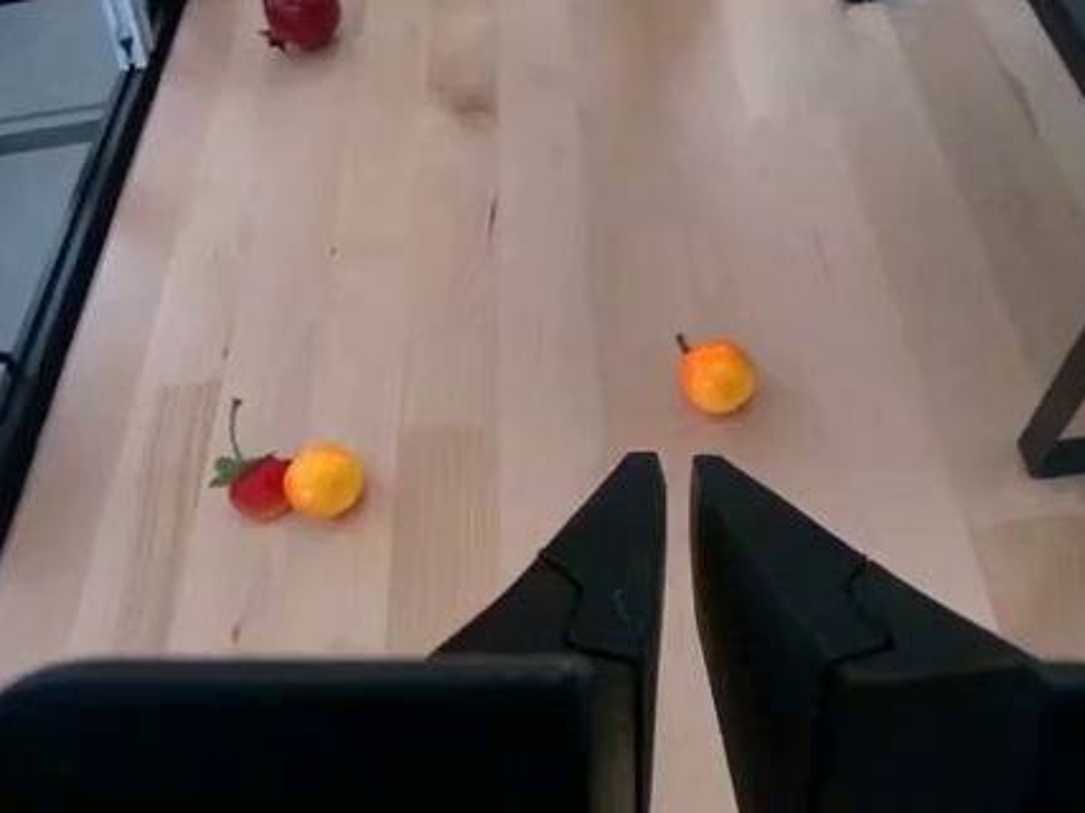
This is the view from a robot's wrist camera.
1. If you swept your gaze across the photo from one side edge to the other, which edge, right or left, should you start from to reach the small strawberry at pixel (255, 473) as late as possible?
Right.
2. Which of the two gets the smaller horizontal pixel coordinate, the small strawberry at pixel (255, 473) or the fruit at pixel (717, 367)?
The small strawberry.
